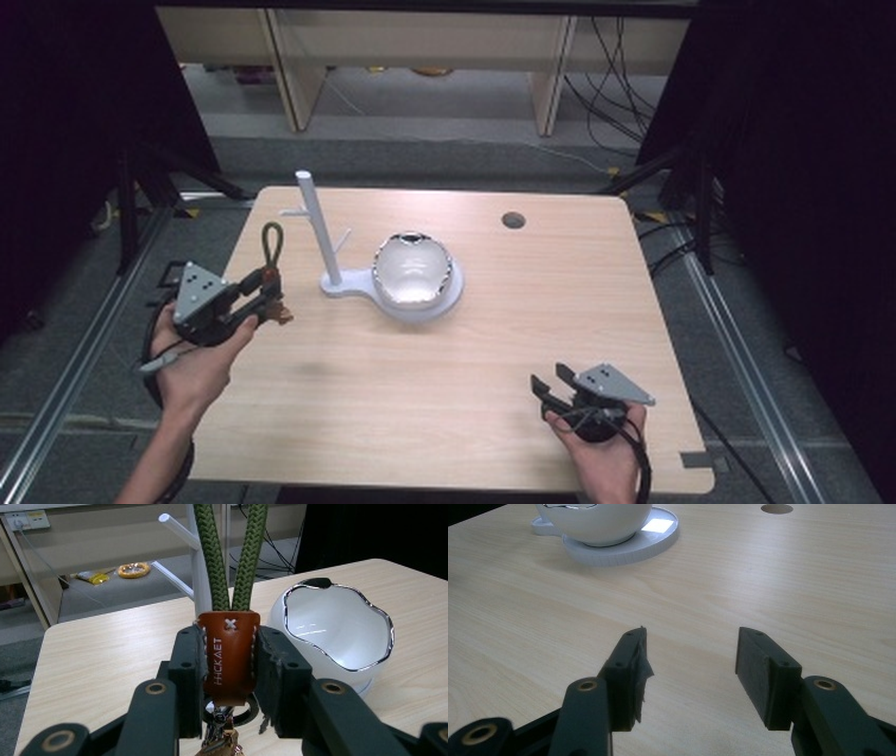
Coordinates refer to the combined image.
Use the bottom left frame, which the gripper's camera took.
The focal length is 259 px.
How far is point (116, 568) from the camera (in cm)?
214.2
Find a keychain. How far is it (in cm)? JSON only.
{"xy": [228, 656], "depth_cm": 9.5}
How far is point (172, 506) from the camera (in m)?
1.40
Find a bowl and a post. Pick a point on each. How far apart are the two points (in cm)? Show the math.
Bowl: pixel (336, 629), depth ≈ 34.3 cm
Post: pixel (196, 558), depth ≈ 20.6 cm
Gap in the image plane ≈ 19.0 cm
Depth gap = 34.3 − 20.6 = 13.7 cm
Straight-line distance = √(gap in the image plane² + depth gap²) = √(19.0² + 13.7²) = 23.4 cm
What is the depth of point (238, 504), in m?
1.53
